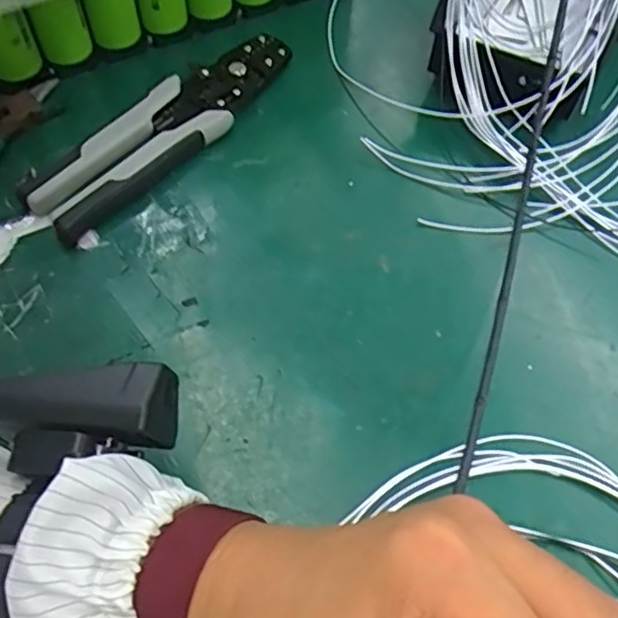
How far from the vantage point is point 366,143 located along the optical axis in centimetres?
41.3

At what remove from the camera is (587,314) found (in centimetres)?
36.7

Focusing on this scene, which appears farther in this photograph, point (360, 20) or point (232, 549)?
point (360, 20)

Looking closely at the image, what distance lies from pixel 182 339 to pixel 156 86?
0.586 ft

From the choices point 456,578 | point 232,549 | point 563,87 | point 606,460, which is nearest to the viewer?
point 456,578

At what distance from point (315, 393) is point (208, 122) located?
7.53 inches

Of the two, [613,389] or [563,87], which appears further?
[563,87]

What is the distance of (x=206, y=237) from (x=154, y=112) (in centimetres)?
9.9

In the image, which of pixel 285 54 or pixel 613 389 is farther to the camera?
pixel 285 54

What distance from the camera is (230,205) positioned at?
39.8 centimetres

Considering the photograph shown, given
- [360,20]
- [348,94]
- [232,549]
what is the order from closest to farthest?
1. [232,549]
2. [348,94]
3. [360,20]

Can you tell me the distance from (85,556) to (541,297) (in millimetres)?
270

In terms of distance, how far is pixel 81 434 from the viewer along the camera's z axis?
233mm

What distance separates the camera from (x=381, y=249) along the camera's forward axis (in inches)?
15.11

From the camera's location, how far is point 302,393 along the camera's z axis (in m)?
0.339

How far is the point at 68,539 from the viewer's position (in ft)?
0.689

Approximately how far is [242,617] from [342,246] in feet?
0.768

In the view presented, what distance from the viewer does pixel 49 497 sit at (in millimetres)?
208

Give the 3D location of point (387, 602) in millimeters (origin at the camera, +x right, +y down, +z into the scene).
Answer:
(19, 73, 162)

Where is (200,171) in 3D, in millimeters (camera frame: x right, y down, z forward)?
(-67, -85, 406)

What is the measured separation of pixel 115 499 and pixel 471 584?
118 millimetres

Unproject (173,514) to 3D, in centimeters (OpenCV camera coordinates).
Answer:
(-4.7, 7.1, 22.7)

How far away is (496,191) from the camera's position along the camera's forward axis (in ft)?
1.330
